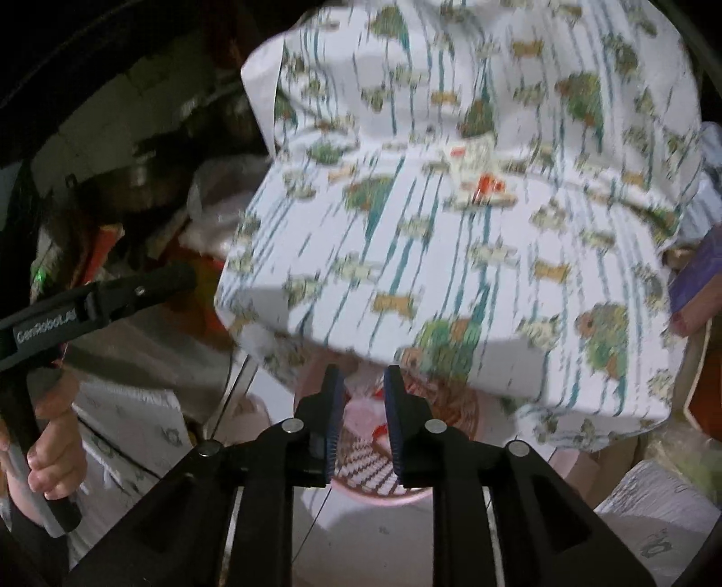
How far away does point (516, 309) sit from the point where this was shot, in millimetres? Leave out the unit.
213
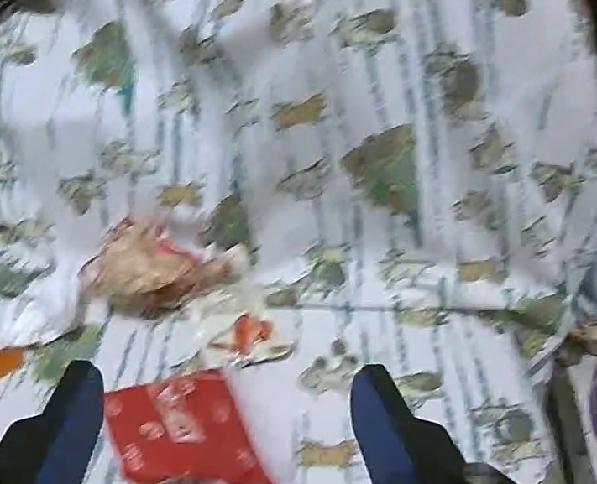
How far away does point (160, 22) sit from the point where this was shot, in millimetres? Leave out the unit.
432
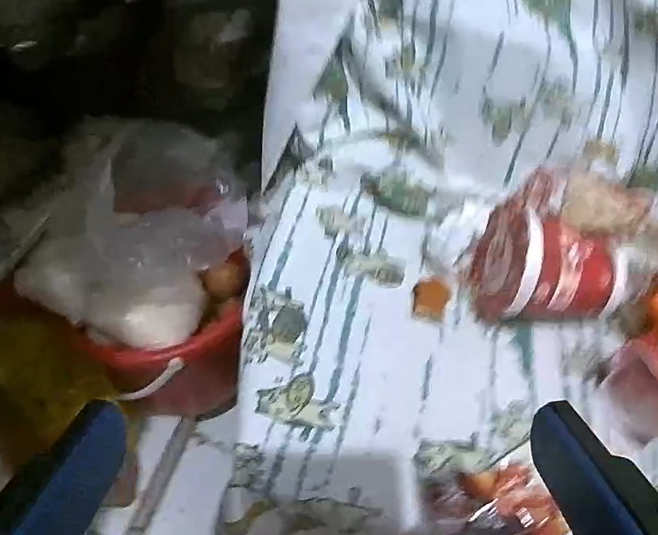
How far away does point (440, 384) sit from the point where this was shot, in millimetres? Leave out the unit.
293
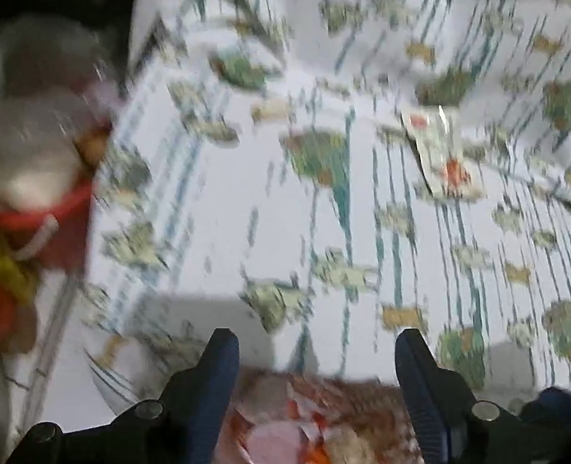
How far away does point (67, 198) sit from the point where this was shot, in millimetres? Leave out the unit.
362
